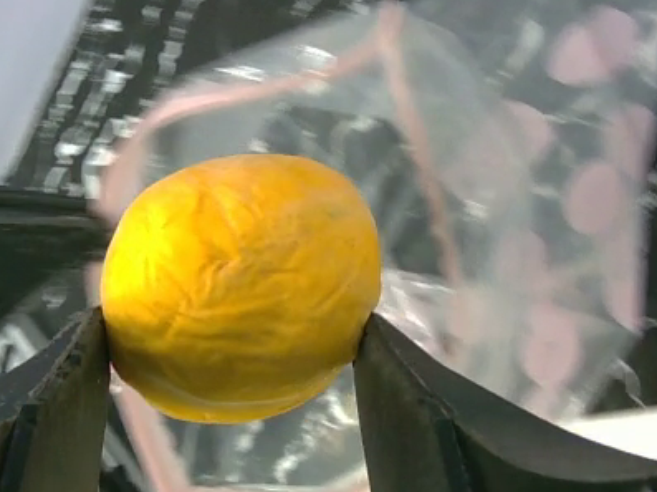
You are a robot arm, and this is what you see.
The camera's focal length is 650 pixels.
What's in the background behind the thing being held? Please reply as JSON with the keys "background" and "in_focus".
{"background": "clear plastic with pinkish edging and pink dots, over a dark surface", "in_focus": false}
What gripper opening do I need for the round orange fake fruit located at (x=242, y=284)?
2.3 in
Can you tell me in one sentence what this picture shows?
A shiny yellow-orange rounded object is held between two dark gripper fingers, above a blurry clear plastic bag with pinkish trim and pink dots.
